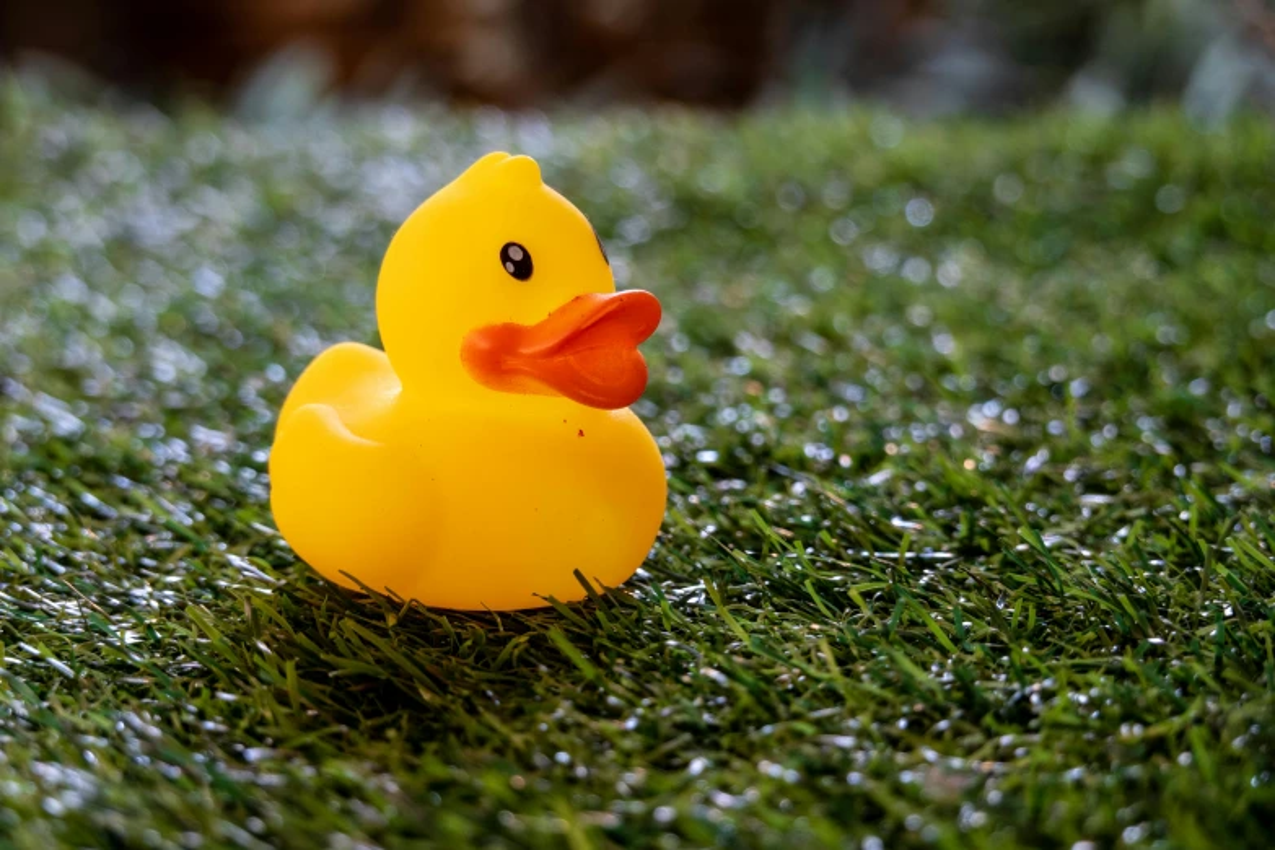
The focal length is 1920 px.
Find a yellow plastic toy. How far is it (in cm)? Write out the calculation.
Pixel: (479, 411)
Endpoints: (417, 600), (551, 189)
Size in pixels = √((551 − 417)² + (600 − 189)²) = 432 px
True size ≈ 5.0 cm
Distance = focal length × true size ÷ size in pixels = 1920 × 5.0 ÷ 432 = 22.2 cm
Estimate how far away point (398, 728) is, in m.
0.210
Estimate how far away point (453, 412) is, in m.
0.224
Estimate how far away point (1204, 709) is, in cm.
20.6
